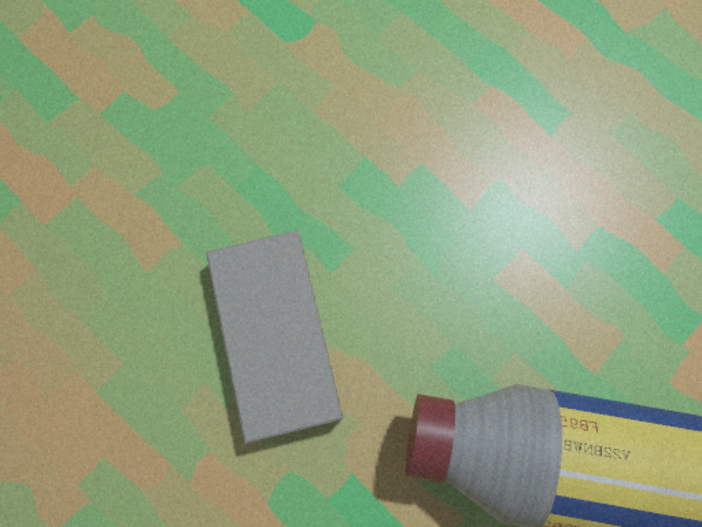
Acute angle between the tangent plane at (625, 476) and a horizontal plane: 1°
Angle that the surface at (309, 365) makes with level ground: 0°
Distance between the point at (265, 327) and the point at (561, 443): 11.7 cm
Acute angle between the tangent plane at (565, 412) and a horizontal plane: 44°
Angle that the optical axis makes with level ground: 78°
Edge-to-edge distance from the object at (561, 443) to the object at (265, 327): 2.6 cm
